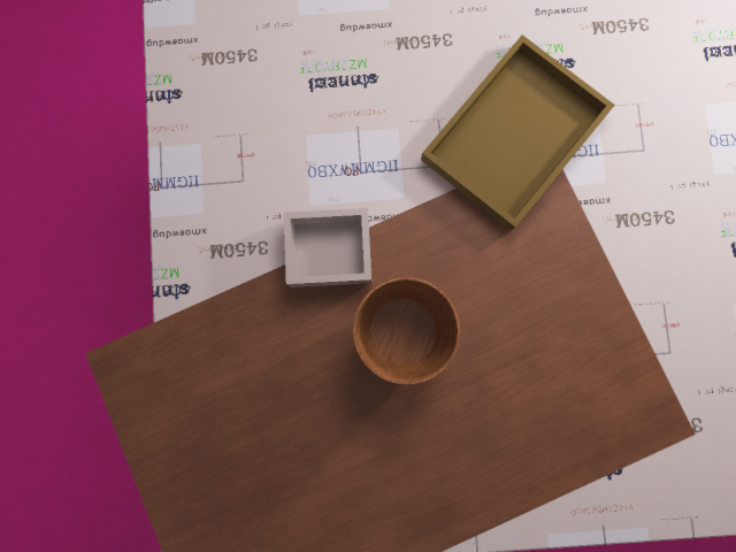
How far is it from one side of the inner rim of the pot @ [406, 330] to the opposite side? 0.097 meters.
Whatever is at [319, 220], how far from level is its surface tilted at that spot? 82 degrees.
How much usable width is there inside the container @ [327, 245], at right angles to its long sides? 0.062 meters.
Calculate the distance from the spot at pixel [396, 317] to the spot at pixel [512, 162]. 0.217 meters.
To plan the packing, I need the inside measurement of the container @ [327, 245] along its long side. 0.075 meters.
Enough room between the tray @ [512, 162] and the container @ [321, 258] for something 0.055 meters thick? Yes.
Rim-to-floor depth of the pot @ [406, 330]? 0.078 meters.
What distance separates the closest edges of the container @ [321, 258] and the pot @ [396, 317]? 0.018 meters.
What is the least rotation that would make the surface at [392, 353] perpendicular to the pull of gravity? 0 degrees.
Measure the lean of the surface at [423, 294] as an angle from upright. 11 degrees.
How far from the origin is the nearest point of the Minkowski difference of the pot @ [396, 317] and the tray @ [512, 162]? 0.116 meters.
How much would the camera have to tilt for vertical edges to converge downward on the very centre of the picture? 6 degrees.
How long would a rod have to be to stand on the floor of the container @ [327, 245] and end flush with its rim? 0.030 meters.
